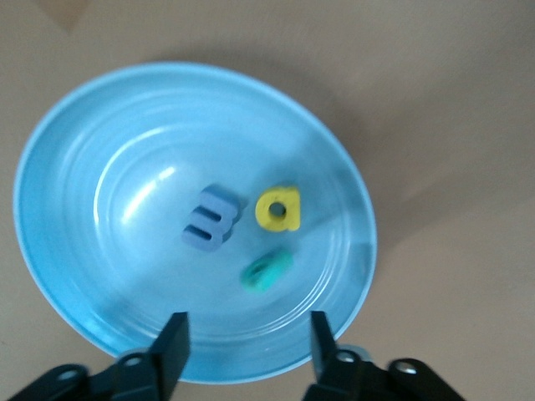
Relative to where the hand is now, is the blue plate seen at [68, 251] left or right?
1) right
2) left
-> 2) left
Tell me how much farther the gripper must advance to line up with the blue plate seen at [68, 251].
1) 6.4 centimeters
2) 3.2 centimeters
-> 2) 3.2 centimeters
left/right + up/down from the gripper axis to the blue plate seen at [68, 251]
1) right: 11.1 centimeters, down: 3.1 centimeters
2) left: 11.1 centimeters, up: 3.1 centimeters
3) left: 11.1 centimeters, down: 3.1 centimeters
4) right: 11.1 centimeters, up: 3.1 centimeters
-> 2) left: 11.1 centimeters, up: 3.1 centimeters
